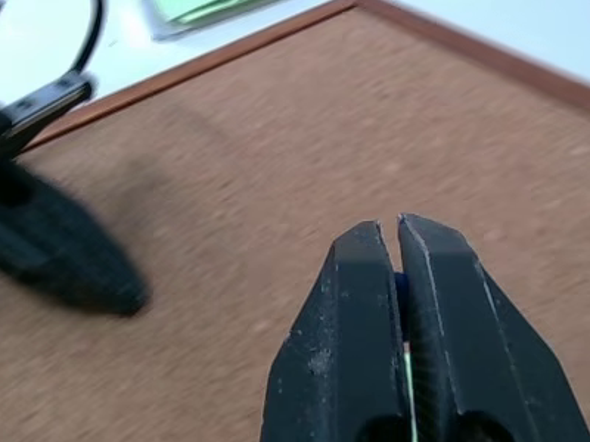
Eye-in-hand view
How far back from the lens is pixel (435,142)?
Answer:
24.3 cm
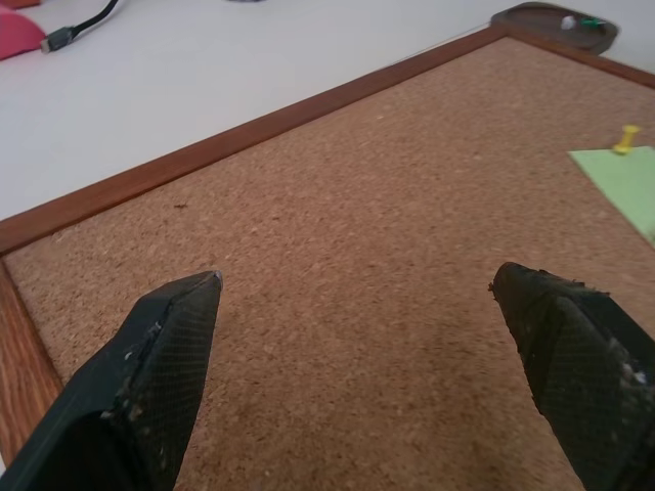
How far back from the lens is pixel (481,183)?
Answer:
18.8 cm
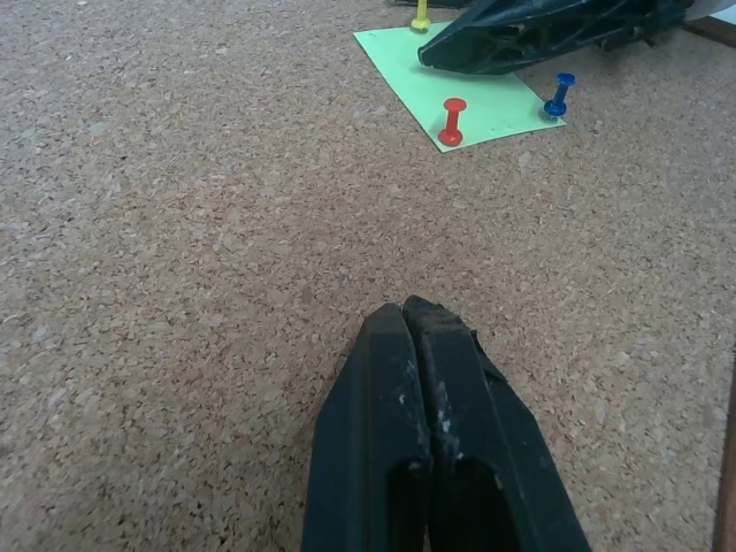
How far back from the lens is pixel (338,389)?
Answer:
7.5 cm
